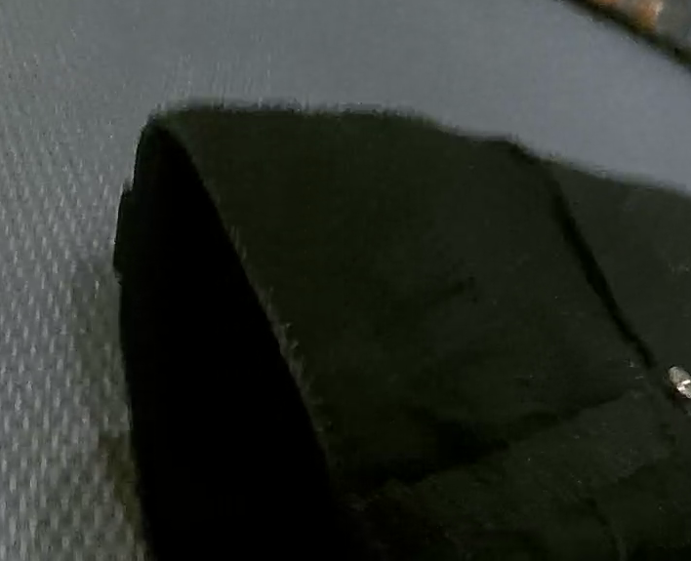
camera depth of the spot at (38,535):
14.2 cm
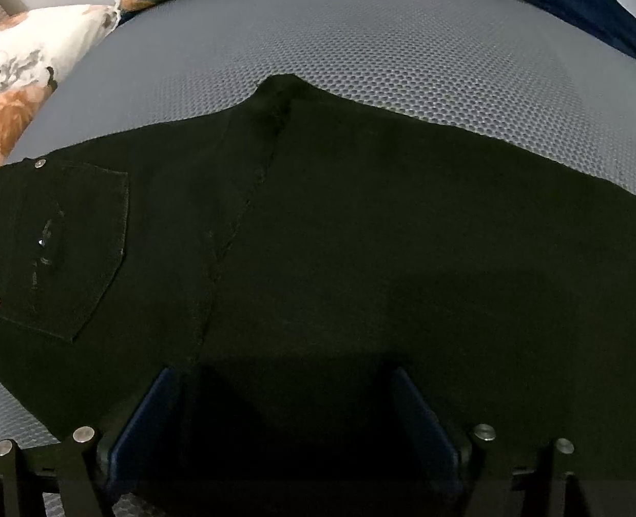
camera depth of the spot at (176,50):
26.4 cm
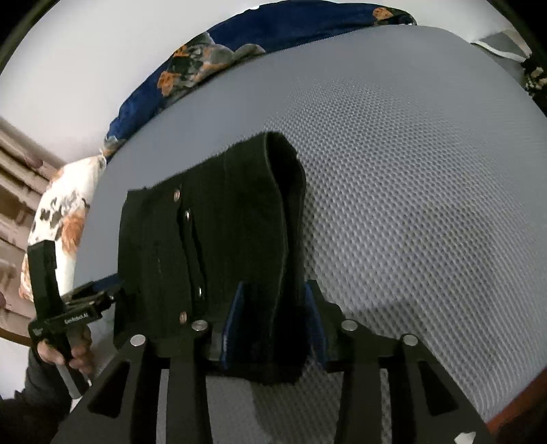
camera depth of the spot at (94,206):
47.3 cm
